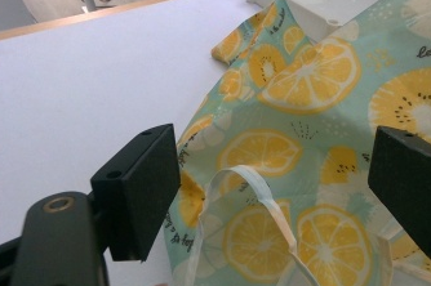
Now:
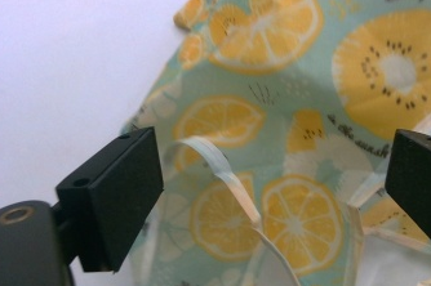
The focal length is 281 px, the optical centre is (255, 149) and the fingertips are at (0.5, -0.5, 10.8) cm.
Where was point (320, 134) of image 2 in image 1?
[354, 170]
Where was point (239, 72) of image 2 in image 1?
[283, 111]
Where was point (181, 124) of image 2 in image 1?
[226, 152]
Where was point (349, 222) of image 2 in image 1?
[378, 253]
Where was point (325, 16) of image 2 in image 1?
[363, 67]
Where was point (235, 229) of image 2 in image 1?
[264, 252]
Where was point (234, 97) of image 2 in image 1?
[275, 131]
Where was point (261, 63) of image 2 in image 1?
[305, 105]
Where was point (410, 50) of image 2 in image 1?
out of view
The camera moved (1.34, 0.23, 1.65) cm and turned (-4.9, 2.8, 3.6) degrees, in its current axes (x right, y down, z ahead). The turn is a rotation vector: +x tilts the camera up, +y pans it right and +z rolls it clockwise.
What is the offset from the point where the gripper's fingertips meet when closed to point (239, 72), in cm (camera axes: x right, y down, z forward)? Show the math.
Same point in image 1: (283, 111)
Lens distortion: small
Corrected for the turn = (283, 111) rotated by (4.9, -2.8, -3.6) degrees = (266, 85)
Disparity in x = 266 - 239 = 27 px
Pixels from centre = 266 - 255 = 11 px
Depth = (focal length · move right - pixels from centre · move ahead) / disparity = (281 · 1.34 - 11 · 1.65) / 27 = (376.54 - 18.15) / 27 = 358.39 / 27 = 13.3 cm
Right of the camera = (x - centre x) · depth / focal length = (239 - 255) · 13.3 / 281 = -0.8 cm
Down from the camera = (y - centre y) · depth / focal length = (72 - 149) · 13.3 / 281 = -3.6 cm
Offset = (right, down, depth) - fingertips = (-0.8, -3.6, 13.3) - (0.5, -0.5, 10.8) = (-1.3, -3.1, 2.5) cm
Is that point where the fingertips would close? no
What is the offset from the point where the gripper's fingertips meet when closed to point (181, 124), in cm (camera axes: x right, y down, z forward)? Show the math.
Same point in image 1: (226, 152)
Lens distortion: small
Corrected for the turn = (226, 152) rotated by (4.9, -2.8, -3.6) degrees = (211, 130)
Disparity in x = 211 - 181 = 30 px
Pixels from centre = 211 - 255 = -44 px
Depth = (focal length · move right - pixels from centre · move ahead) / disparity = (281 · 1.34 - (-44) · 1.65) / 30 = (376.54 - (-72.6)) / 30 = 449.14 / 30 = 15.0 cm
Right of the camera = (x - centre x) · depth / focal length = (181 - 255) · 15.0 / 281 = -4.0 cm
Down from the camera = (y - centre y) · depth / focal length = (124 - 149) · 15.0 / 281 = -1.3 cm
Offset = (right, down, depth) - fingertips = (-4.0, -1.3, 15.0) - (0.5, -0.5, 10.8) = (-4.5, -0.8, 4.2) cm
Is that point where the fingertips would close? no
